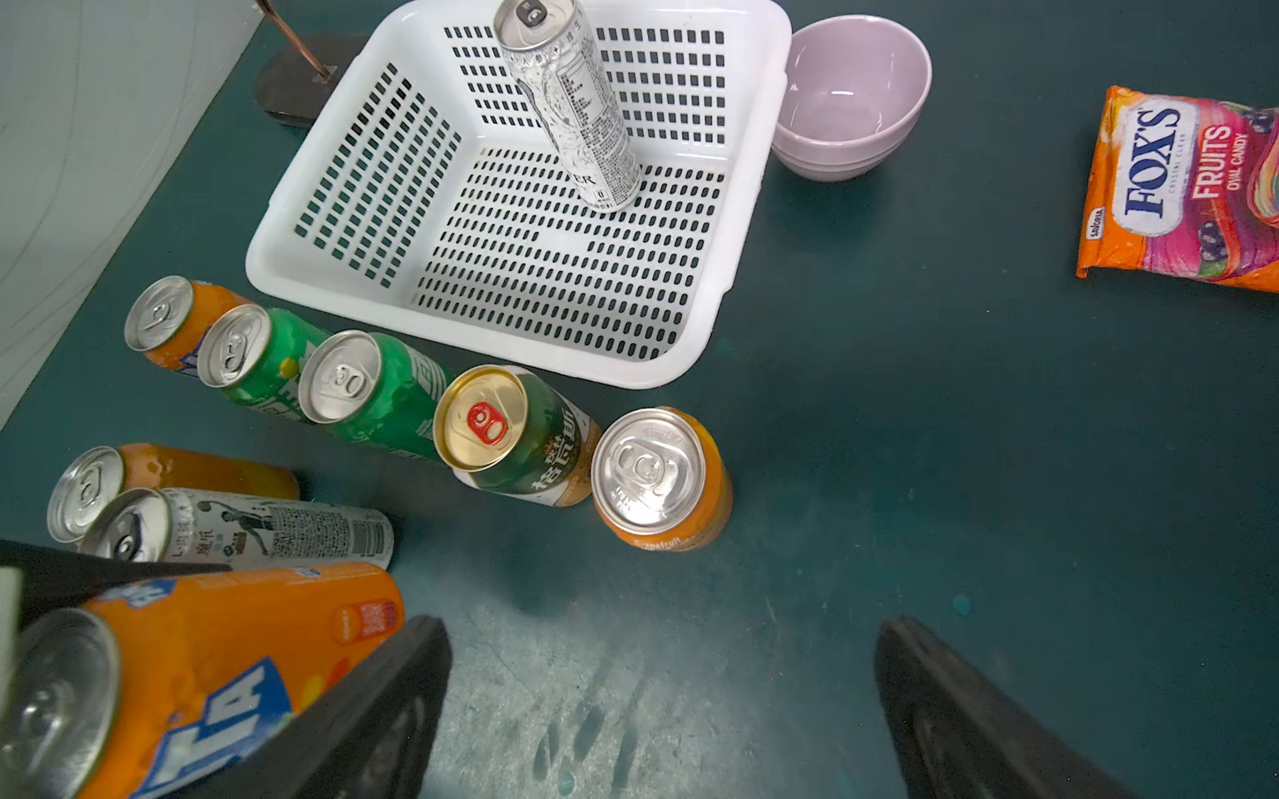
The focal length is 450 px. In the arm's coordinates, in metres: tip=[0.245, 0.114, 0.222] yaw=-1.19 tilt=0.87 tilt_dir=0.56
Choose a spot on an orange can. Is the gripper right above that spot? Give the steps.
Orange can: at (659, 475)
Where the gripper would land: (720, 607)
Error right in the picture ≈ -0.018 m
Error up in the picture ≈ 0.056 m
Picture right, in the arm's axes = (cos(yaw), sin(yaw)) = (cos(-1.19), sin(-1.19)) = (0.372, -0.928)
Picture up, in the arm's axes = (-sin(yaw), cos(yaw)) = (0.928, 0.372)
Move = error right · picture right + error up · picture up = -0.018 · (0.372, -0.928) + 0.056 · (0.928, 0.372) = (0.045, 0.038) m
New position = tip + move = (0.245, 0.114) + (0.045, 0.038) = (0.290, 0.152) m
Distance to move = √(0.045² + 0.038²) = 0.059 m
Lined up (within 0.02 m)? 0.059 ≥ 0.02, so no
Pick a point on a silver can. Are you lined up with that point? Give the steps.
Silver can: at (543, 28)
Where the gripper would land: (720, 607)
Error right in the picture ≈ -0.082 m
Error up in the picture ≈ 0.299 m
Picture right, in the arm's axes = (cos(yaw), sin(yaw)) = (cos(-1.19), sin(-1.19)) = (0.372, -0.928)
Picture up, in the arm's axes = (-sin(yaw), cos(yaw)) = (0.928, 0.372)
Move = error right · picture right + error up · picture up = -0.082 · (0.372, -0.928) + 0.299 · (0.928, 0.372) = (0.247, 0.187) m
New position = tip + move = (0.245, 0.114) + (0.247, 0.187) = (0.492, 0.301) m
Distance to move = √(0.247² + 0.187²) = 0.310 m
Lined up (within 0.02 m)? 0.310 ≥ 0.02, so no
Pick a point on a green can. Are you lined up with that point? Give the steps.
Green can: at (370, 387)
Where the gripper would land: (720, 607)
Error right in the picture ≈ -0.189 m
Error up in the picture ≈ 0.109 m
Picture right, in the arm's axes = (cos(yaw), sin(yaw)) = (cos(-1.19), sin(-1.19)) = (0.372, -0.928)
Picture up, in the arm's axes = (-sin(yaw), cos(yaw)) = (0.928, 0.372)
Move = error right · picture right + error up · picture up = -0.189 · (0.372, -0.928) + 0.109 · (0.928, 0.372) = (0.031, 0.216) m
New position = tip + move = (0.245, 0.114) + (0.031, 0.216) = (0.276, 0.330) m
Distance to move = √(0.031² + 0.216²) = 0.218 m
Lined up (within 0.02 m)? 0.218 ≥ 0.02, so no
